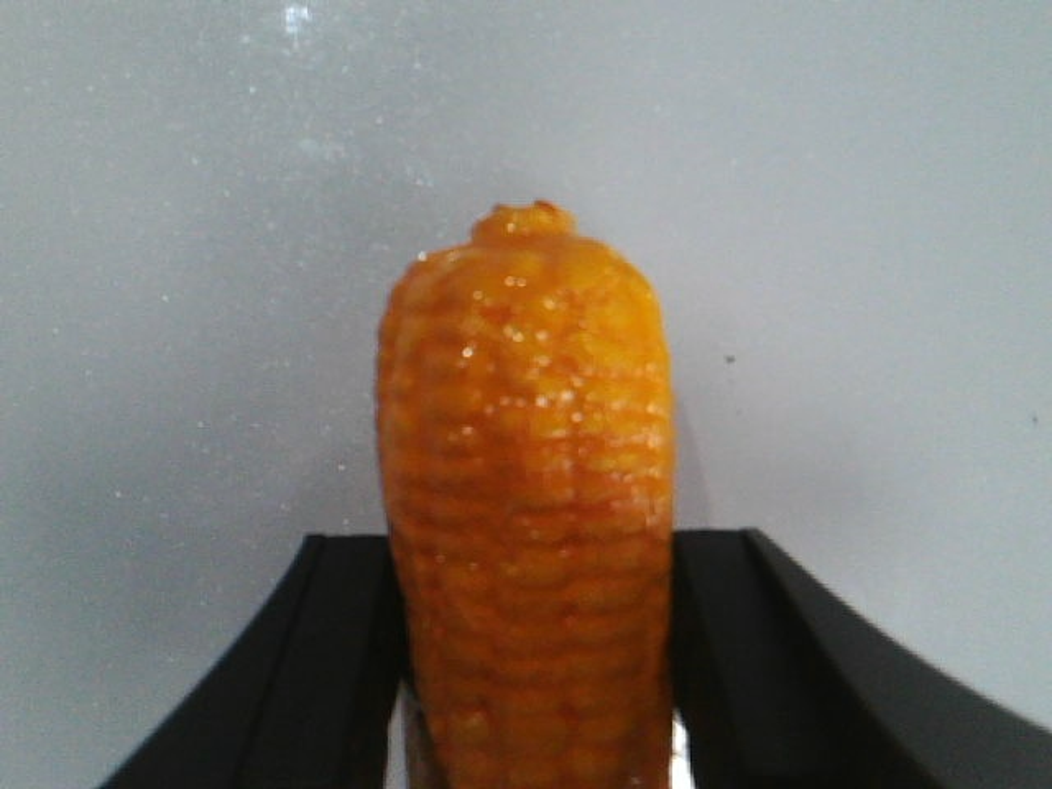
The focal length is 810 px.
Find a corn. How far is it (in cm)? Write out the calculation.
Location: (523, 393)
Opposite edges: (383, 495), (671, 495)
Size in the image = 671 − 383 = 288 px
Actual size ≈ 3.6 cm
Distance = focal length × actual size ÷ size in the image = 810 × 3.6 ÷ 288 = 10.1 cm
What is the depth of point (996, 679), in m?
0.146
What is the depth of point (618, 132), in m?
0.149
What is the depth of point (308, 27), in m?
0.149
